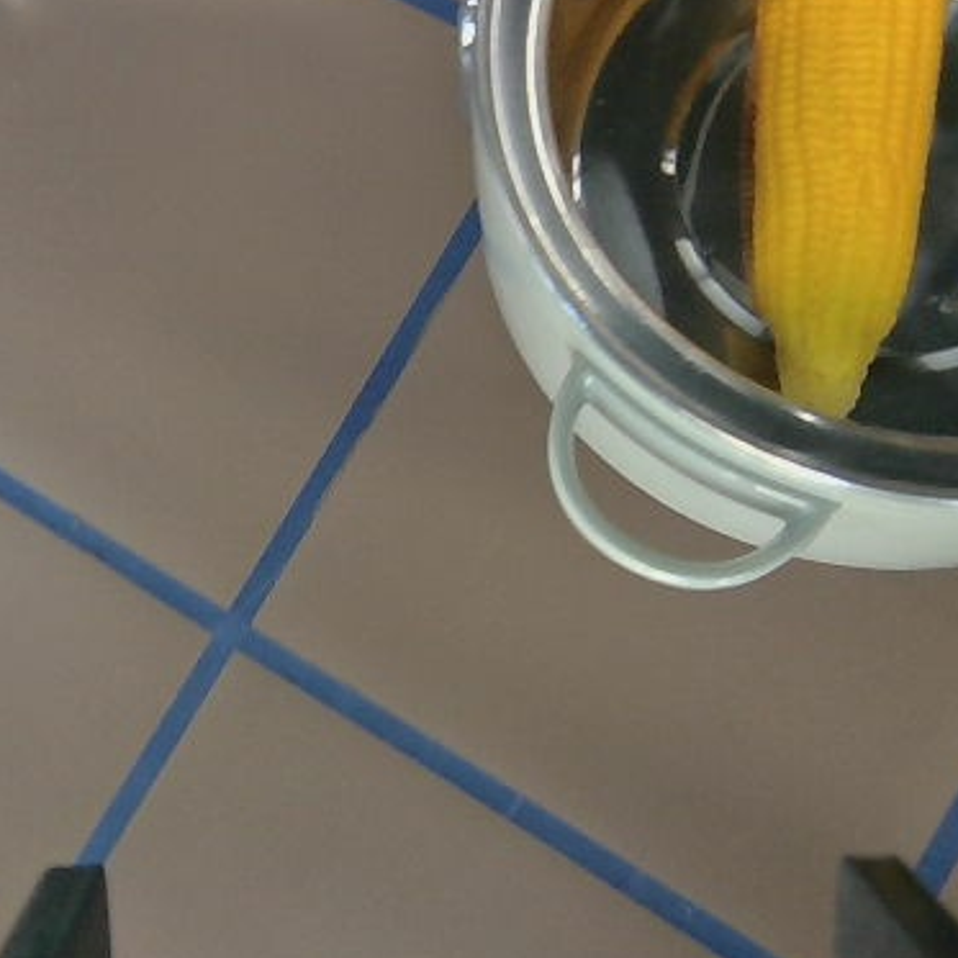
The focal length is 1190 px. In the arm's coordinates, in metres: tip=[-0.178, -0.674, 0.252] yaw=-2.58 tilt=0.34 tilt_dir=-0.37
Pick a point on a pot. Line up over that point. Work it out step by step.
Pot: pixel (645, 73)
Spot straight below the gripper: (561, 750)
Offset right in the image ≈ 0.038 m
Offset up in the image ≈ 0.214 m
Image right, in the arm's axes = (cos(yaw), sin(yaw)) = (cos(-2.58), sin(-2.58)) = (-0.846, -0.533)
Image up, in the arm's axes = (-sin(yaw), cos(yaw)) = (0.533, -0.846)
Move = offset right × image right + offset up × image up = 0.038 × (-0.846, -0.533) + 0.214 × (0.533, -0.846) = (0.082, -0.201) m
New position = tip + move = (-0.178, -0.674) + (0.082, -0.201) = (-0.096, -0.875) m
Length of the move = √(0.082² + (-0.201)²) = 0.217 m
Lined up already (within 0.02 m)? 0.217 ≥ 0.02, so no
